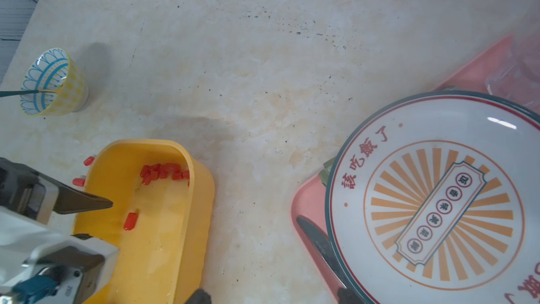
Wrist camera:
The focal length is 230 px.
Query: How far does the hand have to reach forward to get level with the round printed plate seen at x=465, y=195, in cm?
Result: 11.1 cm
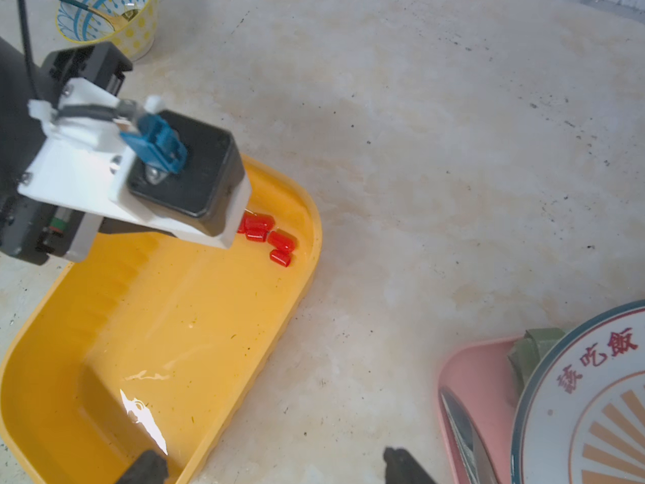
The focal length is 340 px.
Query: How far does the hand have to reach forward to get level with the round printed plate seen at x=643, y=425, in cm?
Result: 7.7 cm
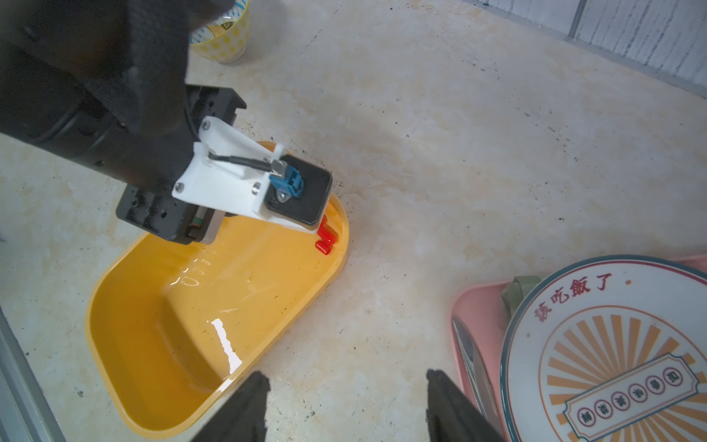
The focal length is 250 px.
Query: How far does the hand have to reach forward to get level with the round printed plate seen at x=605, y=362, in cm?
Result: 7.7 cm
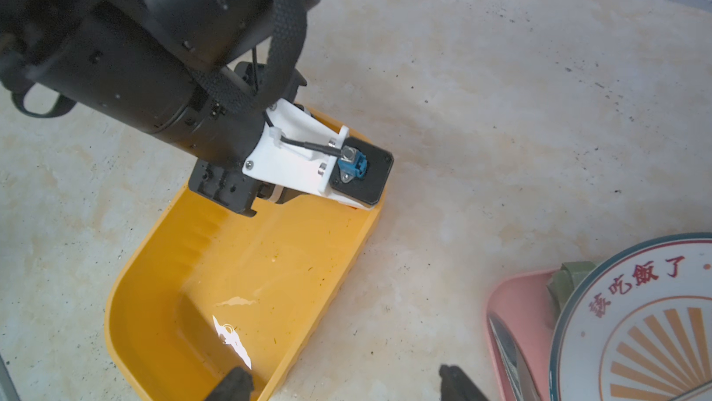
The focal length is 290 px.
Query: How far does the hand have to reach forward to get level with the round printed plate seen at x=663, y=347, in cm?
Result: 7.6 cm
